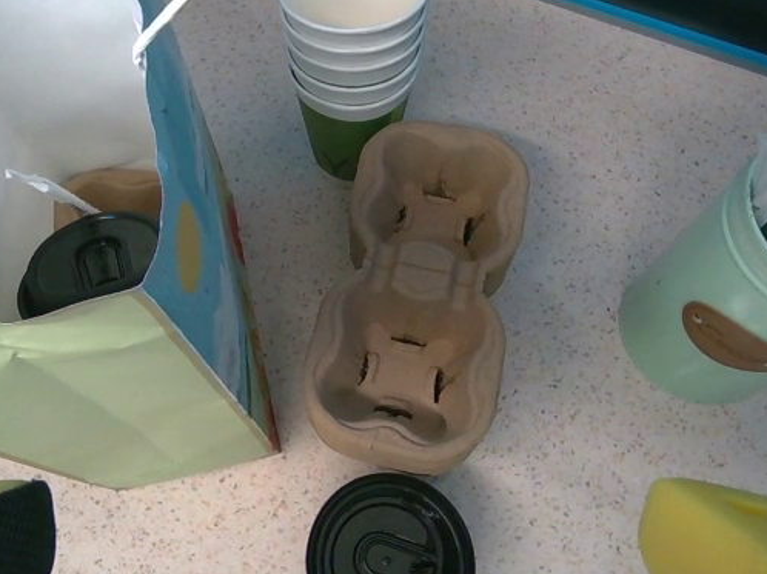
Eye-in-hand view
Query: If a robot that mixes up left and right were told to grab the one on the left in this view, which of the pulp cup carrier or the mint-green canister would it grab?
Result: The mint-green canister
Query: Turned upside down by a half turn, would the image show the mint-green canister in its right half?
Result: No
